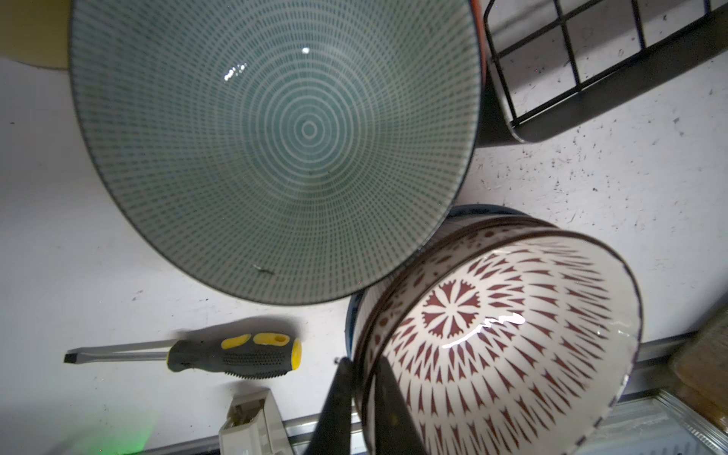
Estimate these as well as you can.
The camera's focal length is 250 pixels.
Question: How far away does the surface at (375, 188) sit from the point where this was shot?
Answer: 105 mm or so.

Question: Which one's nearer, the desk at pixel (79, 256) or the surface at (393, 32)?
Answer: Should be the surface at (393, 32).

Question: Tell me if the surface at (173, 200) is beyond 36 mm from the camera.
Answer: Yes.

